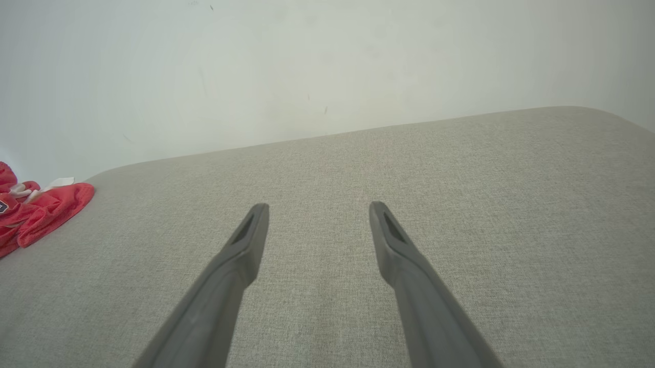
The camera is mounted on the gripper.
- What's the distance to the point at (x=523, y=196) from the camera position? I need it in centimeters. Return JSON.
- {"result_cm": 22.6}
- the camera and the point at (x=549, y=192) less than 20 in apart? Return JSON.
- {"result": true}
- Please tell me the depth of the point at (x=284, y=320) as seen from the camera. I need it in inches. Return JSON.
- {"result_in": 7.3}
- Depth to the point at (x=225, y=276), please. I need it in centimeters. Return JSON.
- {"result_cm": 7.4}
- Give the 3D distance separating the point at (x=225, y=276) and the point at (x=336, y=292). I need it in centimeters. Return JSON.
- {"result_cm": 13.4}
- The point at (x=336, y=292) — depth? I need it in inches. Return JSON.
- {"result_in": 7.6}
